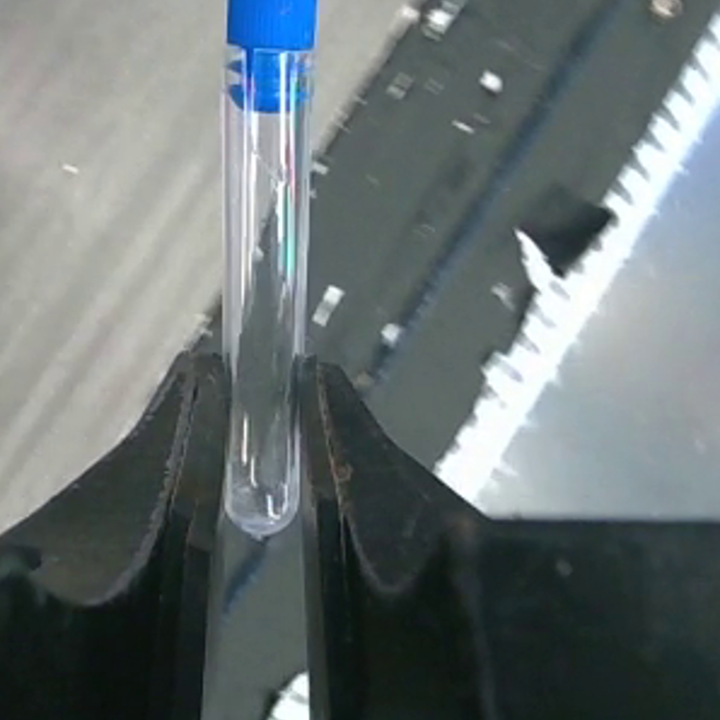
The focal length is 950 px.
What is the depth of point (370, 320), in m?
0.301
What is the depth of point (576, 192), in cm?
32.7
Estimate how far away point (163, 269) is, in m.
0.263
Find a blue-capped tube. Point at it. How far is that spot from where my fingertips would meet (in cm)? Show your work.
Where the fingertips would meet: at (261, 368), depth: about 14.9 cm
Blue-capped tube: at (271, 18), depth: about 12.7 cm
Ahead = object depth - fingertip depth = 12.7 - 14.9 = -2.2 cm
Right of the fingertips: about 0.2 cm
Down from the fingertips: about -5.0 cm
Distance = sqrt(ahead^2 + right^2 + down^2) = sqrt((-2.2)^2 + 0.2^2 + (-5.0)^2) = 5.5 cm
